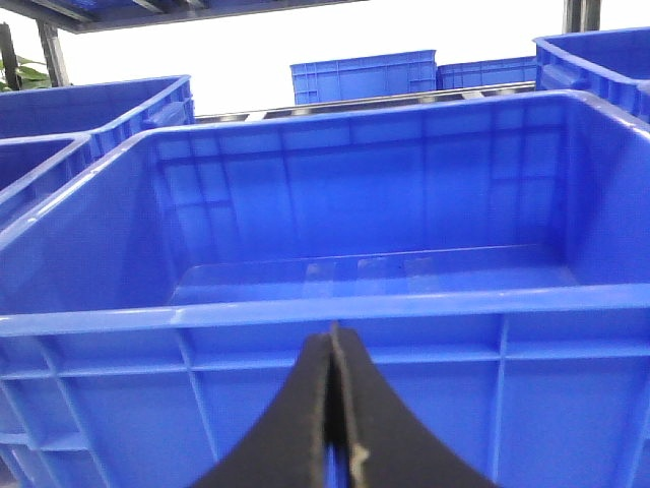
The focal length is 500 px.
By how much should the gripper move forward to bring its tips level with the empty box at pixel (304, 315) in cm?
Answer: 8.0 centimeters
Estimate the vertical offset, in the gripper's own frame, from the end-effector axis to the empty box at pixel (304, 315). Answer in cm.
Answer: Down: 3.2 centimeters
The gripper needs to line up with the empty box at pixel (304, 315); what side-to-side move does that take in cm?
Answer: Left: 1.0 centimeters
